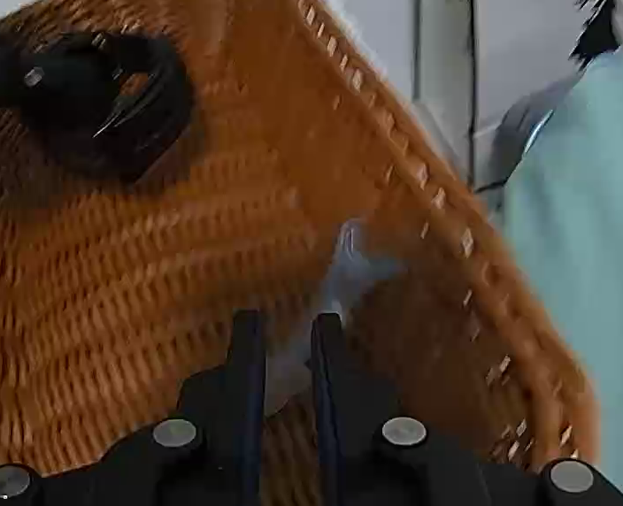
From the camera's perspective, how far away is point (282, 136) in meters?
0.219

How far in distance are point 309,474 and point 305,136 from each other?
120 mm

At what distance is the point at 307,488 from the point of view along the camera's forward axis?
0.503ft

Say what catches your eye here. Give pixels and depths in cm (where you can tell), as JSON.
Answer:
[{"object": "watch", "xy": [122, 110], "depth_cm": 18.4}, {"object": "clear plastic hair clip", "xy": [348, 269]}]

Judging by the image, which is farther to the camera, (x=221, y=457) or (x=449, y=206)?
(x=449, y=206)

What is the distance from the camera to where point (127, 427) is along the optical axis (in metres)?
0.166

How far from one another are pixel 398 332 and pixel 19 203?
18.1 cm

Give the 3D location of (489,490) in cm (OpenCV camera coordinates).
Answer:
(2.7, 3.7, 7.5)

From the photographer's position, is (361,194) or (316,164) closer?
(361,194)

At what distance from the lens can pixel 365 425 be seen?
0.089m

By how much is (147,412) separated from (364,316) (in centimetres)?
7.8

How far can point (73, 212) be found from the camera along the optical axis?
21.9 cm

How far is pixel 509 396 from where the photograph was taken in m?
0.118

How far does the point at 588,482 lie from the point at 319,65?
15.7cm

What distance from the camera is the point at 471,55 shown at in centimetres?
37.3

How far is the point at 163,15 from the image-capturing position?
0.256 meters

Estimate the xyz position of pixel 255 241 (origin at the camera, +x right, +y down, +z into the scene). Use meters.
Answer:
(-0.021, -0.004, 0.203)

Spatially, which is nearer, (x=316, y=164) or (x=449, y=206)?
(x=449, y=206)
